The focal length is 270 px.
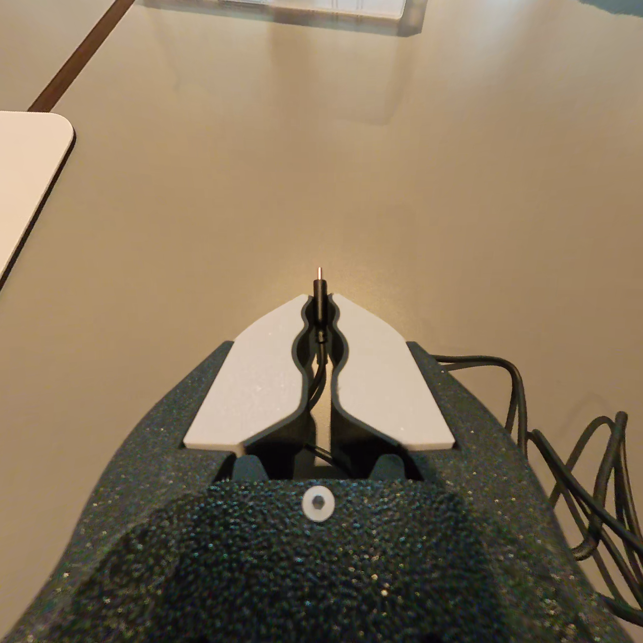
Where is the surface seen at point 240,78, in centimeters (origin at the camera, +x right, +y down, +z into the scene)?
(-6.9, -20.7, 23.0)

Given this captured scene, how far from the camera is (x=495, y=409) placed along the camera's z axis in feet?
0.466

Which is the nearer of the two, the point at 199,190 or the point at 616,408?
the point at 616,408

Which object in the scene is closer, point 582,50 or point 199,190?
point 199,190

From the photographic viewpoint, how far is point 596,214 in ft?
0.582

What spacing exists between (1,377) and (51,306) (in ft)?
0.151

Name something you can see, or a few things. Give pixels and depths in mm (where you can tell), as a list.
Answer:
- white board (31, 167): 199 mm
- USB plug (318, 302)
- bare tan counter (382, 195): 188 mm

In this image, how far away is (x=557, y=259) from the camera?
16.8 centimetres

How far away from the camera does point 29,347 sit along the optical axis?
0.159 meters

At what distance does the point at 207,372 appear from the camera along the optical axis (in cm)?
8.2

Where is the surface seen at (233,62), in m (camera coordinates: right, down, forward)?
(-0.077, -0.228, 0.237)

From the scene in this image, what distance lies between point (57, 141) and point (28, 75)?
101mm

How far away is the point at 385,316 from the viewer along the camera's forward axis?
16.0 cm

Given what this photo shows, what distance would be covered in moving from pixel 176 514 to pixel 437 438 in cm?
5.6

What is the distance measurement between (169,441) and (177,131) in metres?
0.245

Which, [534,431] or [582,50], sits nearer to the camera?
[534,431]

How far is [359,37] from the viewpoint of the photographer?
0.243 meters

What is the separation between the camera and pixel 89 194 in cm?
19.4
